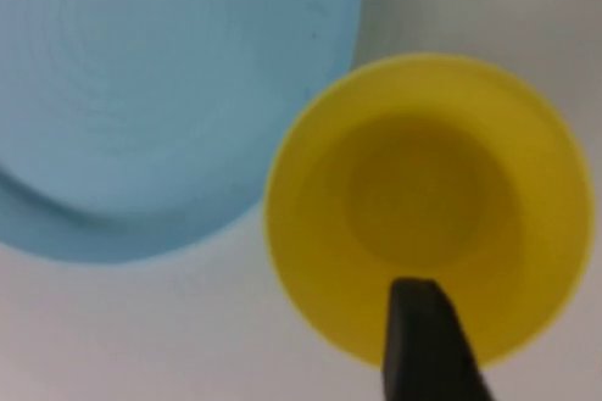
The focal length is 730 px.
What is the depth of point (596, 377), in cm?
24.7
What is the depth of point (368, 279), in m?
0.253
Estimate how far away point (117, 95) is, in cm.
29.2
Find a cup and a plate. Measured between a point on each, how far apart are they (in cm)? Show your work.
Cup: pixel (427, 180), depth ≈ 26.3 cm
Plate: pixel (116, 33), depth ≈ 29.3 cm
Gap across the image ≈ 12.9 cm
Depth gap = 29.3 - 26.3 = 3.0 cm
Total distance = √(gap across the image² + depth gap²) = √(12.9² + 3.0²) = 13.2 cm
